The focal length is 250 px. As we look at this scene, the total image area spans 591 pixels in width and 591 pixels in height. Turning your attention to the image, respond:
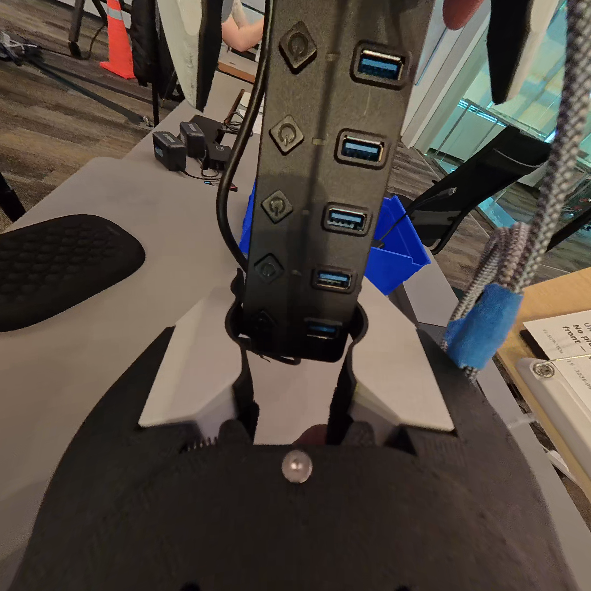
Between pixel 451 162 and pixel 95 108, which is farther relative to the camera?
pixel 451 162

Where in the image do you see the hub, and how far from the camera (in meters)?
[323, 179], 0.079 meters

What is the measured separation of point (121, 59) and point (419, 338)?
385.0 cm

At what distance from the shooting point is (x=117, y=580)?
0.121ft

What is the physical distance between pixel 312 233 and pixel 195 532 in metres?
0.079

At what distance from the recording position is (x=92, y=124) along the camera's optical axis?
6.126ft

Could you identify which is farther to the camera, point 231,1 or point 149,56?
point 149,56

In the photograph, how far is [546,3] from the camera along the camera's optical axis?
7.7 centimetres

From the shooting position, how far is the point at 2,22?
97.62 inches

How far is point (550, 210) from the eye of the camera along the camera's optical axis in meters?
0.062

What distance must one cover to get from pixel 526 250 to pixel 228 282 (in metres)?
0.350

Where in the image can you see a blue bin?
(396, 255)

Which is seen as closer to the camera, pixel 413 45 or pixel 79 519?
pixel 79 519

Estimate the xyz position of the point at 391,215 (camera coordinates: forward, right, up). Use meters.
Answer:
(0.527, 0.203, 0.170)

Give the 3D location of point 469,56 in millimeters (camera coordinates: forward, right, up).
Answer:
(3567, 2509, 3443)

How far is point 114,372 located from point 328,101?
300 mm

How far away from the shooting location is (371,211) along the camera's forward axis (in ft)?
0.271

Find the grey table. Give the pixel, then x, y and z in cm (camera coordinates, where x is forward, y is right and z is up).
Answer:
(128, 319), at (29.3, -19.8, -2.9)

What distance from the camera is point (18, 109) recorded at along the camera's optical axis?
5.586 feet

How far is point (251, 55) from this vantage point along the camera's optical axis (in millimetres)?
1564
